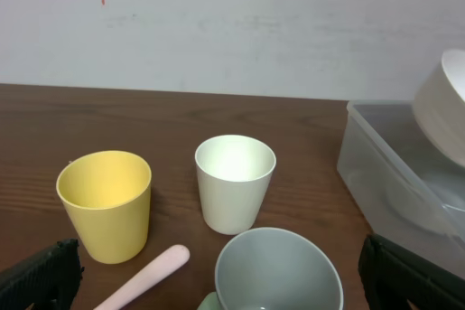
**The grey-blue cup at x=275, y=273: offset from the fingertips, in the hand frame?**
The displacement from the fingertips to the grey-blue cup at x=275, y=273 in the end-effector frame is 47 mm to the right, 109 mm down and 85 mm forward.

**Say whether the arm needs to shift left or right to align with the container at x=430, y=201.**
For alignment with the container at x=430, y=201, the direction of travel is right.

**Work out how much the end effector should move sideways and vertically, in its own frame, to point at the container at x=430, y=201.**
In gripper coordinates, pointing the fingers straight at the container at x=430, y=201 calls for a shift of 165 mm to the right and 62 mm down.

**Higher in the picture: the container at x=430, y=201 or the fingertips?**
In the picture, the container at x=430, y=201 appears higher than the fingertips.

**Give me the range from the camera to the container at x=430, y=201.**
The container at x=430, y=201 has a depth from the camera of 221 mm.

